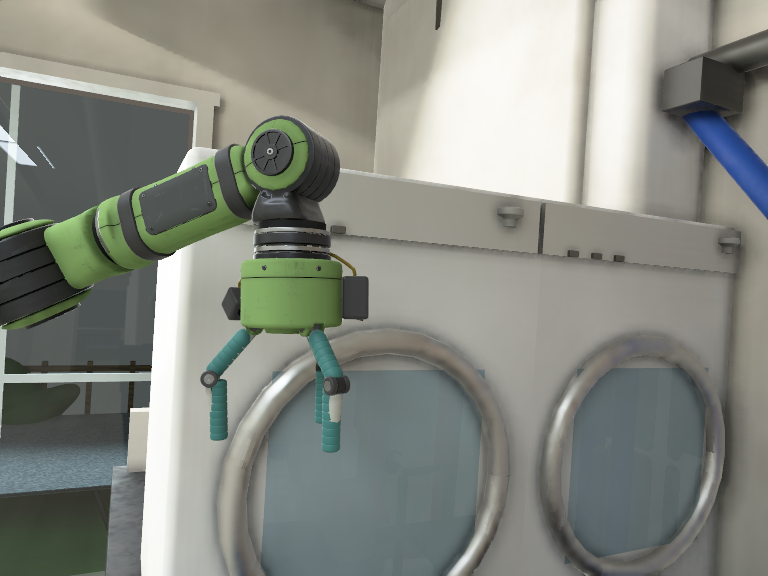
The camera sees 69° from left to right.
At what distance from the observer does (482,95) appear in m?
1.483

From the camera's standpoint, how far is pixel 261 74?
2.280 meters

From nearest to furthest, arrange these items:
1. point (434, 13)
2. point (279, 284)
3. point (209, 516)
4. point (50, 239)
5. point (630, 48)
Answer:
point (279, 284) < point (50, 239) < point (209, 516) < point (630, 48) < point (434, 13)

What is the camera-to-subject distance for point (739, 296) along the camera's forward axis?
1071mm

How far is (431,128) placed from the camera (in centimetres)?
172.9

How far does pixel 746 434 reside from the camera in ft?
3.430

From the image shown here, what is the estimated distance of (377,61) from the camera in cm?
248.9

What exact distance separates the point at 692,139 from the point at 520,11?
0.520m

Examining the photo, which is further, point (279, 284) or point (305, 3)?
point (305, 3)

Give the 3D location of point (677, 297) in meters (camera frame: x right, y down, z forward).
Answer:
(0.532, 0.017, 1.019)

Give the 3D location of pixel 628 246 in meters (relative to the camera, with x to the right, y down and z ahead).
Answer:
(0.415, -0.070, 0.953)

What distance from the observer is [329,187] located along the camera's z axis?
0.478 m

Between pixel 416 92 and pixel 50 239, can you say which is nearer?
pixel 50 239

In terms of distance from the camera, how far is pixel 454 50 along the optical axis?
1.628 meters

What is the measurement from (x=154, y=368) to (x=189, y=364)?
0.443 meters

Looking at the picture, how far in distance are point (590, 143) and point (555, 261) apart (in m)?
0.406

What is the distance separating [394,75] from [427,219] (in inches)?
54.23

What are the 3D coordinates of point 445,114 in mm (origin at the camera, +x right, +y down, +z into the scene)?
(181, -511, 1655)

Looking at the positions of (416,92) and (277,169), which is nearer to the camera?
(277,169)

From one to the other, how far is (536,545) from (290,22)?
2.167 metres

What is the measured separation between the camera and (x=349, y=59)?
243.4 centimetres

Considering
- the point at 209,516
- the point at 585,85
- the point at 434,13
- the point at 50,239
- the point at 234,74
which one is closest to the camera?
the point at 50,239

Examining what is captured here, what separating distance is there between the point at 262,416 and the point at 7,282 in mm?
314
